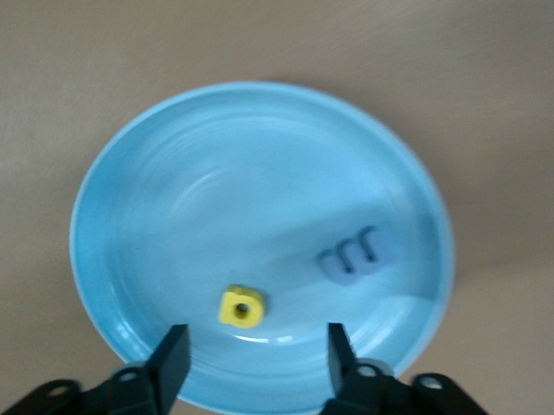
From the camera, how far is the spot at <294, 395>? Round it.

I'd estimate 9in.

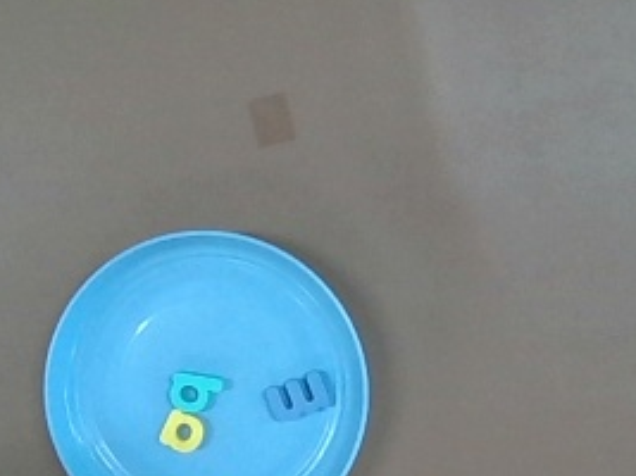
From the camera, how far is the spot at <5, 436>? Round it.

I'd estimate 23in.

